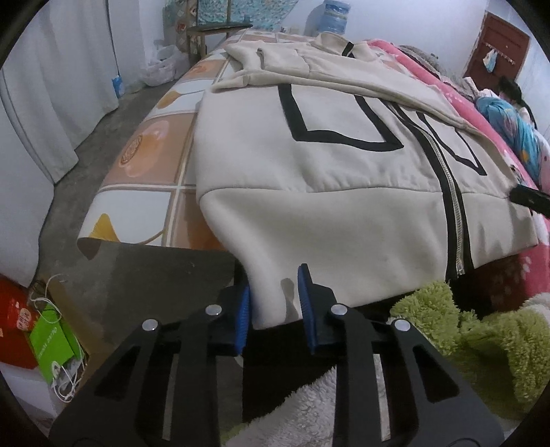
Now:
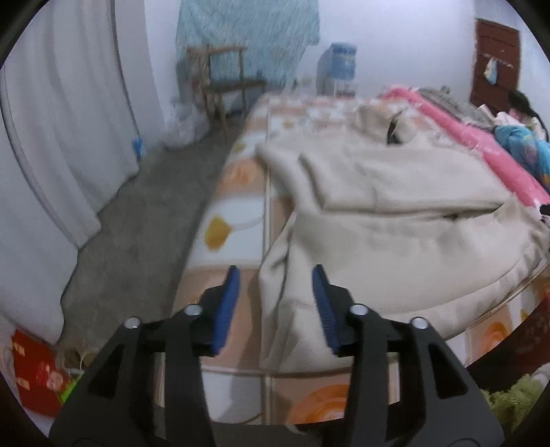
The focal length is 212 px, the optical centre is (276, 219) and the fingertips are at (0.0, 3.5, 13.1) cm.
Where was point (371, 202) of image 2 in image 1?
[306, 72]
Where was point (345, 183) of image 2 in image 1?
[288, 62]
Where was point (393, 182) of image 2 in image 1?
[334, 70]
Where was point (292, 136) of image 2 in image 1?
[253, 43]
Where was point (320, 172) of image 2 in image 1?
[268, 56]
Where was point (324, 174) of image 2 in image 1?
[272, 57]
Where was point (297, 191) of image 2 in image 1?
[247, 61]
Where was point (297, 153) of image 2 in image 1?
[255, 49]
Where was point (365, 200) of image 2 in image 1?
[301, 70]
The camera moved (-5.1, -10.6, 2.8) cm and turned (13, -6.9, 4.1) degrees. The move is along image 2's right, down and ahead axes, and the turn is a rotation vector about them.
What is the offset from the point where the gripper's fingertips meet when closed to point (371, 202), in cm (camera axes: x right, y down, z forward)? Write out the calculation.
Match in image 1: (306, 72)
Lens distortion: too large to triangulate
Depth: about 22.3 cm
Right of the camera: about 10.8 cm
Down from the camera: about -1.9 cm
Offset = (right, down, depth) - fingertips = (10.8, -1.9, 22.3) - (0.0, 3.5, 13.1) = (10.8, -5.4, 9.2) cm
Would closing now pinch that exact spot? no
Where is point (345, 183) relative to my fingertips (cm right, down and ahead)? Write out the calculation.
Match in image 1: (288, 62)
Lens distortion: too large to triangulate
Depth: about 24.4 cm
Right of the camera: about 8.3 cm
Down from the camera: about -4.4 cm
Offset = (right, down, depth) - fingertips = (8.3, -4.4, 24.4) - (0.0, 3.5, 13.1) = (8.3, -7.9, 11.3) cm
Would closing now pinch that exact spot? no
